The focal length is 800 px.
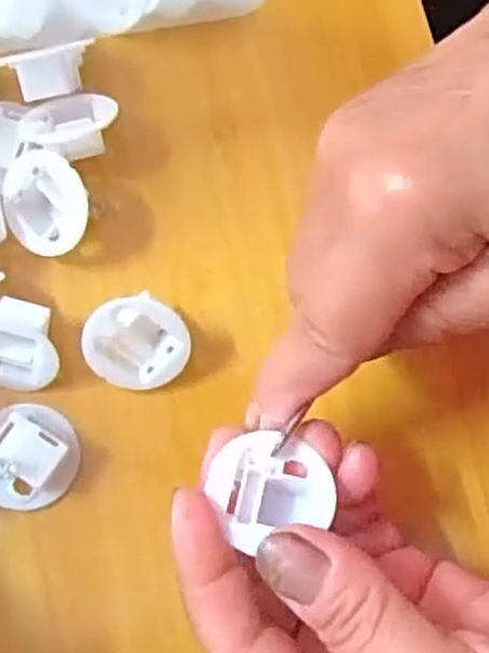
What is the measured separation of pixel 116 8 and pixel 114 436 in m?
0.146

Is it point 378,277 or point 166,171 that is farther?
point 166,171

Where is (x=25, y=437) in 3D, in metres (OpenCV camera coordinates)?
(-0.068, 0.034, 0.244)

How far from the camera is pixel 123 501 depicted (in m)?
0.257

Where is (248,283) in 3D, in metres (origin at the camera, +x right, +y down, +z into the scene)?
(0.001, -0.015, 0.276)

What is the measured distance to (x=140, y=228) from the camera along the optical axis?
275 millimetres

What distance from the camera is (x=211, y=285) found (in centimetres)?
27.4

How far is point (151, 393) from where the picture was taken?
261mm

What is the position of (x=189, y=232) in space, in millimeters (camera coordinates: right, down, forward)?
(-19, -32, 278)

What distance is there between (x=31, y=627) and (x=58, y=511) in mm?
37

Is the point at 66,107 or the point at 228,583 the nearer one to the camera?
the point at 228,583

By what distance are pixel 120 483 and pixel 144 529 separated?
0.055 feet

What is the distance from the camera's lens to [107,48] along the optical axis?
0.940 ft

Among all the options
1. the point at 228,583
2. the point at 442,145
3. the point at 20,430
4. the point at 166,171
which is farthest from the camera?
the point at 166,171

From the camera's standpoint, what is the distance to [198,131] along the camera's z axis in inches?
11.28

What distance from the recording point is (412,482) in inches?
10.22

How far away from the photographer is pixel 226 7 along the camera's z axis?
0.939 feet

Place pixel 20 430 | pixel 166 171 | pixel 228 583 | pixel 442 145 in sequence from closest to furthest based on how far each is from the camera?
pixel 442 145
pixel 228 583
pixel 20 430
pixel 166 171

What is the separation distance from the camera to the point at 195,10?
11.17 inches

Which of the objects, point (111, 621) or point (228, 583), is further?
point (111, 621)

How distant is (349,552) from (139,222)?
0.453 ft

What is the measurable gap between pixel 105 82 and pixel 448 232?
160 millimetres

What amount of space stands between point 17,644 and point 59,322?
0.103m
